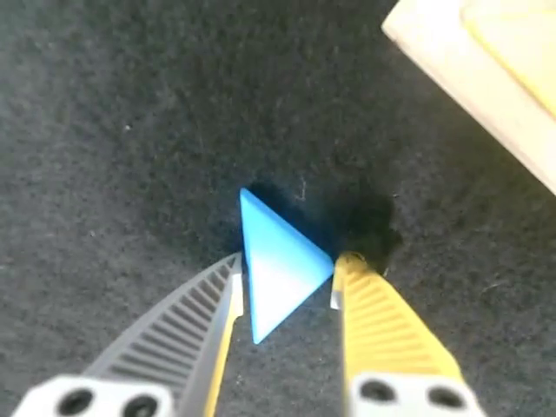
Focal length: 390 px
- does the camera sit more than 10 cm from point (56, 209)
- no
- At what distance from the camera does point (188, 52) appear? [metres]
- Roughly 0.063 m from the viewpoint.
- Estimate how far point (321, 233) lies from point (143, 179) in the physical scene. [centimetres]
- Around 3.5 cm.
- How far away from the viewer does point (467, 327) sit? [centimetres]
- Maybe 9.0 cm.
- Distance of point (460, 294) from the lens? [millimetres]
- Its depth is about 86 mm.
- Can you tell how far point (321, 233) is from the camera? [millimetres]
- That's 78 mm.
